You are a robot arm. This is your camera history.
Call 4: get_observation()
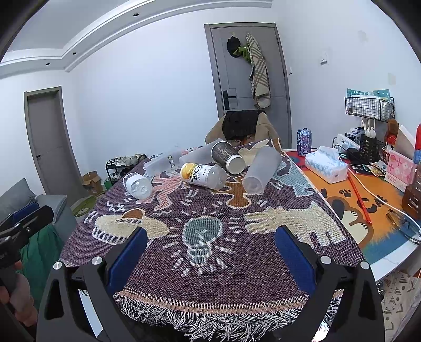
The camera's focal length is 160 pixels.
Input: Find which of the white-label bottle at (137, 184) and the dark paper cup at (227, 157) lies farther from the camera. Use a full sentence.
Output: Between the white-label bottle at (137, 184) and the dark paper cup at (227, 157), the more distant from the lens is the dark paper cup.
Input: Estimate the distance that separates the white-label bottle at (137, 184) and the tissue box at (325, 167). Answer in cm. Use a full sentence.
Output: Measured in 3D, the distance from the white-label bottle at (137, 184) to the tissue box at (325, 167) is 56cm.
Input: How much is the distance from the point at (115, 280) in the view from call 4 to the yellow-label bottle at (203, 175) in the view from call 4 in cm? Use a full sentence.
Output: From the point at (115, 280) in the view from call 4 to the yellow-label bottle at (203, 175) in the view from call 4 it is 38cm.
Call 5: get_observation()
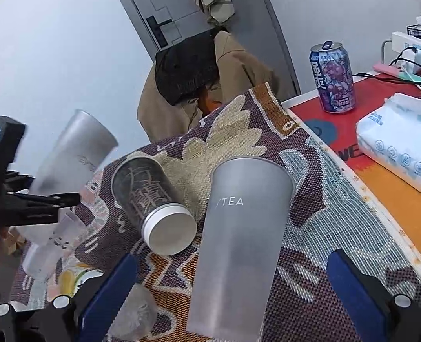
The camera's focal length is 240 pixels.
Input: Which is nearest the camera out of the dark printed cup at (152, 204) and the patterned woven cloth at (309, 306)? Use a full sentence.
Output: Between the dark printed cup at (152, 204) and the patterned woven cloth at (309, 306), the lens is nearest to the patterned woven cloth.
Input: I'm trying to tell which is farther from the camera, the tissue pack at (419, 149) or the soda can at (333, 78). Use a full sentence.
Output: For the tissue pack at (419, 149) versus the soda can at (333, 78), the deeper object is the soda can.
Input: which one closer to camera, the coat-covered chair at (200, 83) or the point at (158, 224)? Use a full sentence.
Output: Of the point at (158, 224) and the coat-covered chair at (200, 83), the one nearer the lens is the point at (158, 224).
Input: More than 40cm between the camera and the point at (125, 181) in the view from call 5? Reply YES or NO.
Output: NO
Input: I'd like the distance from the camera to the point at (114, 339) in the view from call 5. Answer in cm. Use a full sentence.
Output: The distance between the lens and the point at (114, 339) in the view from call 5 is 21cm.
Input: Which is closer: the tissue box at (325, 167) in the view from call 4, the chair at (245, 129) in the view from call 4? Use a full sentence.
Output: Of the two, the tissue box at (325, 167) in the view from call 4 and the chair at (245, 129) in the view from call 4, the one nearest the camera is the tissue box.
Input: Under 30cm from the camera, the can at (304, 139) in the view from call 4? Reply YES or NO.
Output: NO
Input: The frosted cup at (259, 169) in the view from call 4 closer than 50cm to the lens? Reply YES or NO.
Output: YES
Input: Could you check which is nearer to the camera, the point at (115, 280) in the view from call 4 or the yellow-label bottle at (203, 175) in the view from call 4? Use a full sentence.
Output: Comparing the point at (115, 280) in the view from call 4 and the yellow-label bottle at (203, 175) in the view from call 4, the smaller distance from the camera belongs to the point at (115, 280) in the view from call 4.
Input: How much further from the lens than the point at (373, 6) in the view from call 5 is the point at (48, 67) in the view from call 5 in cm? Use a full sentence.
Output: Along the viewing axis, the point at (48, 67) in the view from call 5 lies beyond the point at (373, 6) in the view from call 5 by 76cm.
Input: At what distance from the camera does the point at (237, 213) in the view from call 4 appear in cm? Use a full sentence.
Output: The camera is separated from the point at (237, 213) in the view from call 4 by 34cm.
